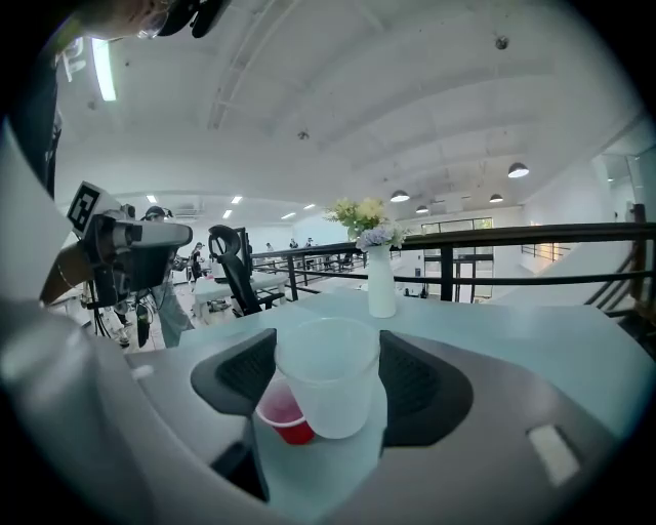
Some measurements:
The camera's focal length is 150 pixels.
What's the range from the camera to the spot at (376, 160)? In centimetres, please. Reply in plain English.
In this image, the depth of the spot at (376, 160) is roughly 423 centimetres.

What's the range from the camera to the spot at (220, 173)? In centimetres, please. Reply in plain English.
In this image, the depth of the spot at (220, 173) is roughly 242 centimetres.

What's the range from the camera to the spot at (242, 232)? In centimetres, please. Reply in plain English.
In this image, the depth of the spot at (242, 232) is roughly 120 centimetres.

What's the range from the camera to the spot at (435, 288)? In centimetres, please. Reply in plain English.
In this image, the depth of the spot at (435, 288) is roughly 625 centimetres.

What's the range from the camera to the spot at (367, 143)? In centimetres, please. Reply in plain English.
In this image, the depth of the spot at (367, 143) is roughly 346 centimetres.

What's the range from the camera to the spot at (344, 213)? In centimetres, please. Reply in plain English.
In this image, the depth of the spot at (344, 213) is roughly 46 centimetres.

